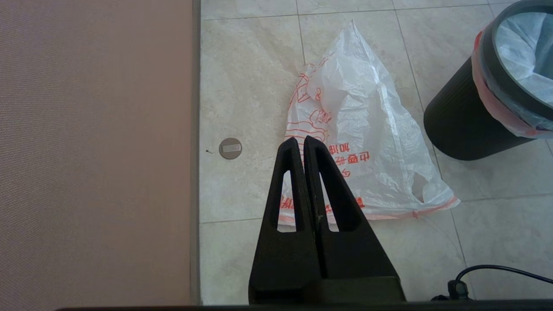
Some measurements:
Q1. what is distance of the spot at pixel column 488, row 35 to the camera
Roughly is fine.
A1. 52 cm

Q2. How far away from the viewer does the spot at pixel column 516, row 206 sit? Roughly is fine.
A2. 71 cm

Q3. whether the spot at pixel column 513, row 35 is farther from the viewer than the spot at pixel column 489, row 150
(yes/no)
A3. no

